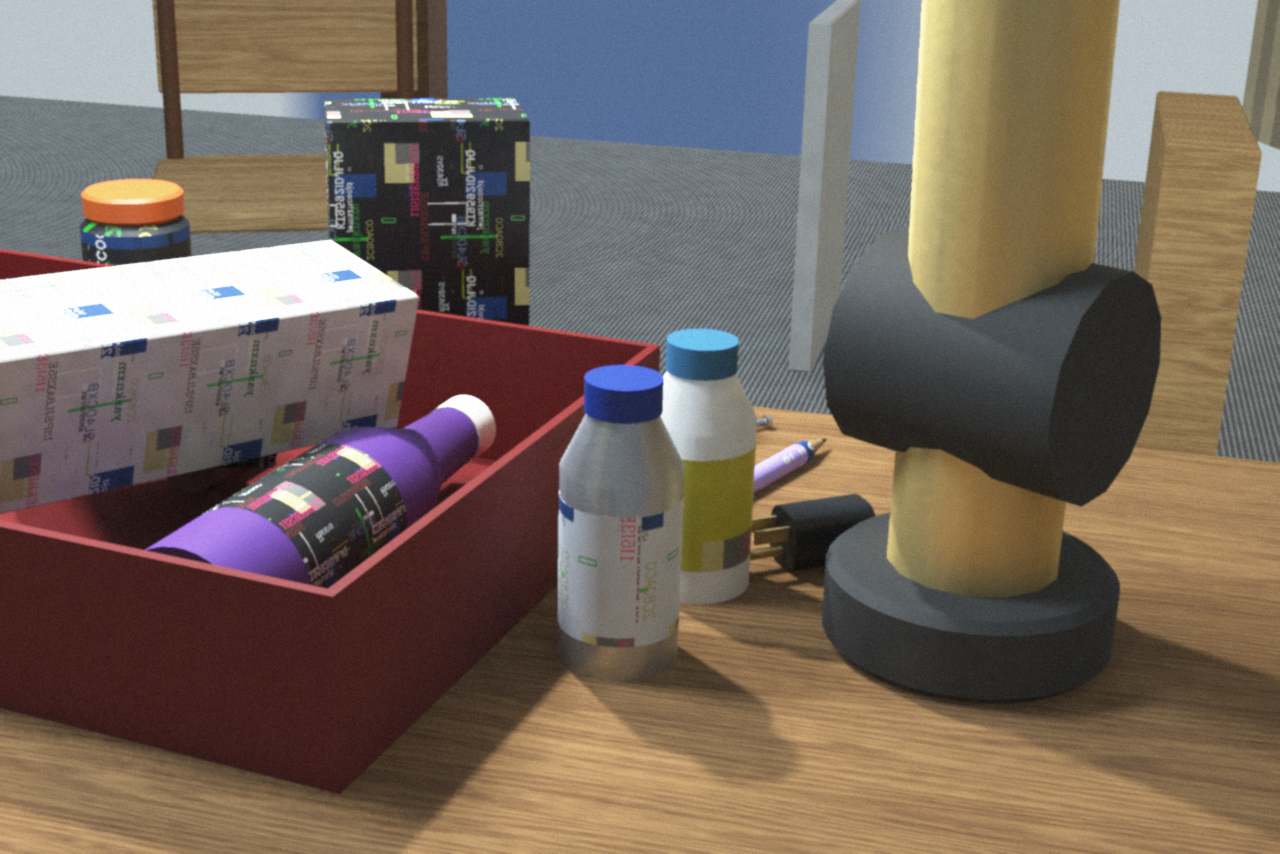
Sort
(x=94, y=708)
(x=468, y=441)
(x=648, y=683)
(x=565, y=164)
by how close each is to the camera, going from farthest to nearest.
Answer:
(x=565, y=164)
(x=468, y=441)
(x=648, y=683)
(x=94, y=708)

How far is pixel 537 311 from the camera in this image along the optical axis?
374.1cm

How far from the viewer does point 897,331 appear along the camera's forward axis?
662mm

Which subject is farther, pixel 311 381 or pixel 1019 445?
pixel 311 381

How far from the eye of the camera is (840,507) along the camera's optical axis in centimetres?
78.3

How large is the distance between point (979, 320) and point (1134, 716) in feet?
0.538

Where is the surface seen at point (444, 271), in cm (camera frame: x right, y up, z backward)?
(-10.1, 8.0, -90.8)

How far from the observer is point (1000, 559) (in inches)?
26.71

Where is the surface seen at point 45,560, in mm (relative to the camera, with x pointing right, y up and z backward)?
(-209, -47, -621)

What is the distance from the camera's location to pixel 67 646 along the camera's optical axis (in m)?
0.631

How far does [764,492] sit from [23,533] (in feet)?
1.222

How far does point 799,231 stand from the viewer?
130.49 inches

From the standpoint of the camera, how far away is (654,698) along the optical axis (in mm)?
673

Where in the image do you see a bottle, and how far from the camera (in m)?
[711,461], 0.728 m

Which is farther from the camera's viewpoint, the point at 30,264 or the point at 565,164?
the point at 565,164

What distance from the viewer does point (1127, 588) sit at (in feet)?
2.548

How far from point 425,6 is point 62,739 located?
3295mm

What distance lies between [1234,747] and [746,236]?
3.789 m
